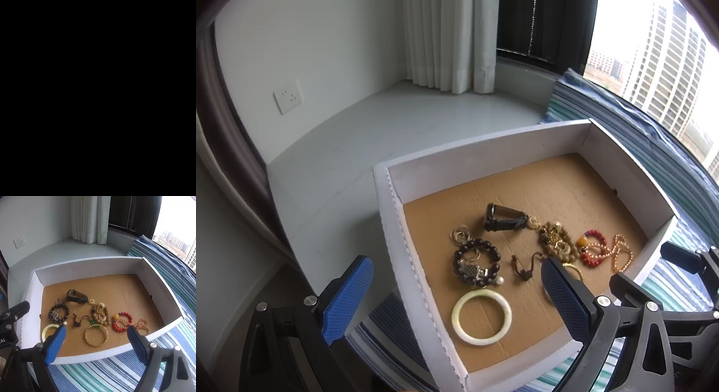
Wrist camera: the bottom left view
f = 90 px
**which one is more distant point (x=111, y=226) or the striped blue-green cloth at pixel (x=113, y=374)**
point (x=111, y=226)

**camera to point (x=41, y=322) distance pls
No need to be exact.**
roughly 26 cm

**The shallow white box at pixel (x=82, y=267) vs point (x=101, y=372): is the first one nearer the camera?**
no

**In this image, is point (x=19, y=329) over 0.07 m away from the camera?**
yes

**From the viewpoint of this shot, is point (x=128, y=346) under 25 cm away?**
yes

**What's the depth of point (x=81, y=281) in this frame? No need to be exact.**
roughly 38 cm

